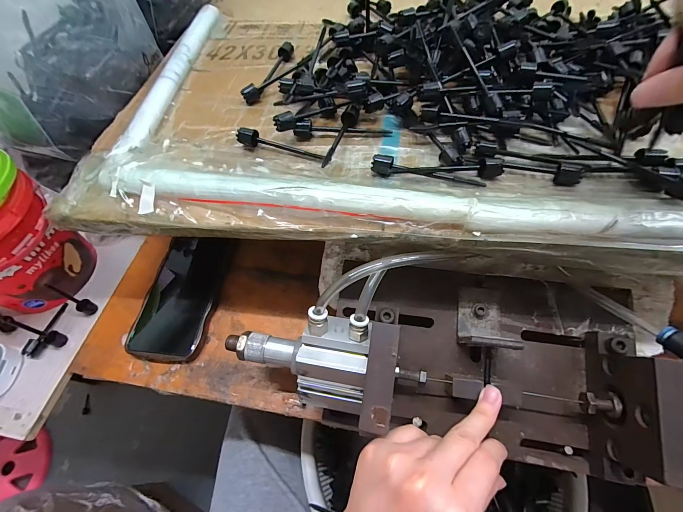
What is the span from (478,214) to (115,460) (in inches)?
47.43

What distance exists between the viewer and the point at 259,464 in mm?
417

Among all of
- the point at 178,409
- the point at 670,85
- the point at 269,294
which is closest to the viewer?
the point at 670,85

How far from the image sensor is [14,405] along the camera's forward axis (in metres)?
0.328

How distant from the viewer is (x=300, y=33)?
40.5cm

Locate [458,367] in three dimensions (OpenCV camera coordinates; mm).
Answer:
(100, 95, 274)

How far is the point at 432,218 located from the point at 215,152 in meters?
0.201

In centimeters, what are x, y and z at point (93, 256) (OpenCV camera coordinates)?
(-31.7, 0.1, 40.9)

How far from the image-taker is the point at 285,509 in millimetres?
385

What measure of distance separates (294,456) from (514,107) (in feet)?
1.599

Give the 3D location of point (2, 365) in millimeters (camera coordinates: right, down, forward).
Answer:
(-345, 112, 325)

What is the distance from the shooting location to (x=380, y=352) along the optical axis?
218 mm

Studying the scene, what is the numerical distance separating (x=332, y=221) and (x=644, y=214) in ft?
0.676

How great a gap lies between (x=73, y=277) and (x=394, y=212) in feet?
1.274

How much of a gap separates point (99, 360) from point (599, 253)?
461mm

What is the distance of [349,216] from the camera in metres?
0.235

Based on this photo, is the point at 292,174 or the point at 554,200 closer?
the point at 554,200

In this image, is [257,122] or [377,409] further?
[257,122]

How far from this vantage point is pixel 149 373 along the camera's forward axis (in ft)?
1.073

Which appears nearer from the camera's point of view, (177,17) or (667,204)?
(667,204)

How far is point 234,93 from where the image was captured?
342mm

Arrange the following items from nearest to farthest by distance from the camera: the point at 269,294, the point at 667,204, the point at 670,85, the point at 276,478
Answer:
1. the point at 670,85
2. the point at 667,204
3. the point at 269,294
4. the point at 276,478

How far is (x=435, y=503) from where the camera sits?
16.6cm
